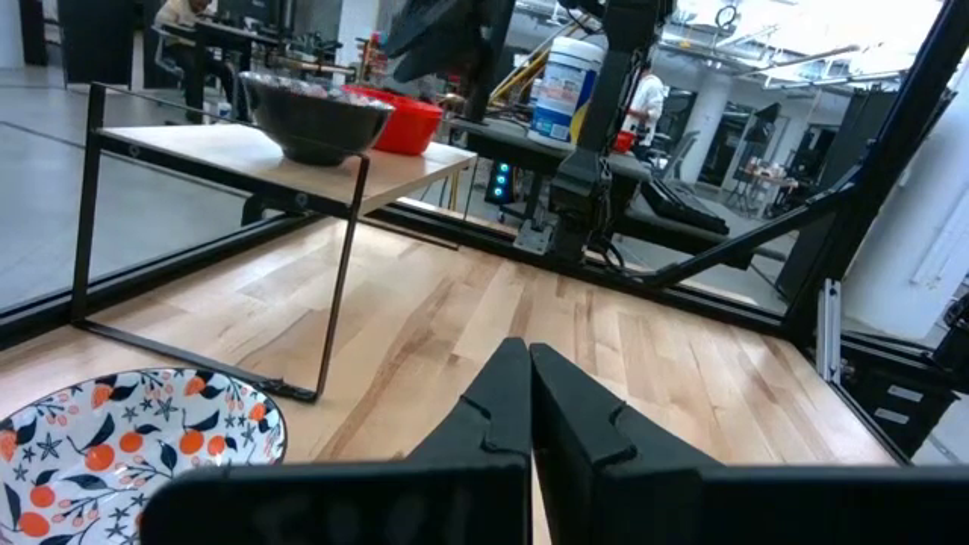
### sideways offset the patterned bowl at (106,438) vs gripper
left by 9.4 in

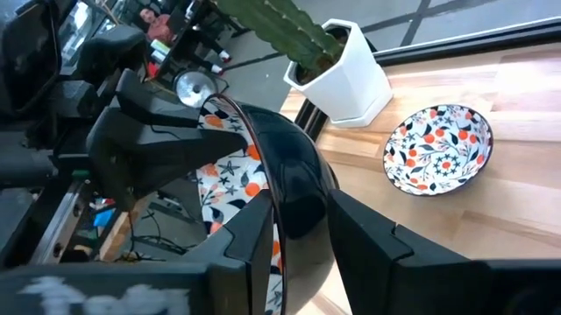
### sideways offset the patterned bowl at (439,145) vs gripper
right by 7.9 in

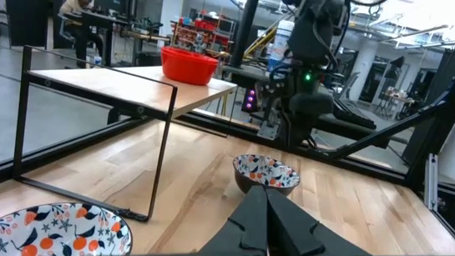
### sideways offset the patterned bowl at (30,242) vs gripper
left by 9.4 in

